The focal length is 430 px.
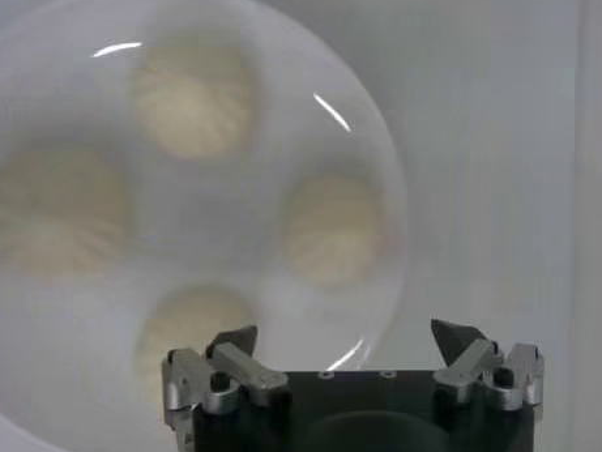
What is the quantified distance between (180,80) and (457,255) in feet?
0.884

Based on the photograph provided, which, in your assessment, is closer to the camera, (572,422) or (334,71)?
(334,71)

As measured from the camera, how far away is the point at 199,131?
304mm

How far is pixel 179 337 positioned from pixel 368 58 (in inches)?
10.33

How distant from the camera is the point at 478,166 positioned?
1.281ft

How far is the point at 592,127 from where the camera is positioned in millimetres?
426

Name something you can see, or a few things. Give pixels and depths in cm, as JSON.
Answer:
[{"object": "baozi", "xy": [336, 225], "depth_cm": 33.4}]

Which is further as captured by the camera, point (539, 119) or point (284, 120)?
point (539, 119)

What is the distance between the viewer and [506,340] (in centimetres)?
40.4

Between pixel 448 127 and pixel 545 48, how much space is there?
14.6 cm

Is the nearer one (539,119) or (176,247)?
(176,247)

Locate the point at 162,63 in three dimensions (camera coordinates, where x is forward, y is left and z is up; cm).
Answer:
(29.0, 9.1, 10.7)

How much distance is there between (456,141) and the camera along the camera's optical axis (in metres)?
0.382

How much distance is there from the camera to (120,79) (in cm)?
28.5

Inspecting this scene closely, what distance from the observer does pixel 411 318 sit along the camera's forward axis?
1.197ft

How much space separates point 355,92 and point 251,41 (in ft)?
0.271

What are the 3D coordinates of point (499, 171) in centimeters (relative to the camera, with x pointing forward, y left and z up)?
(39.8, -18.9, 5.1)

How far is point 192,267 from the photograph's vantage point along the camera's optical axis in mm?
303
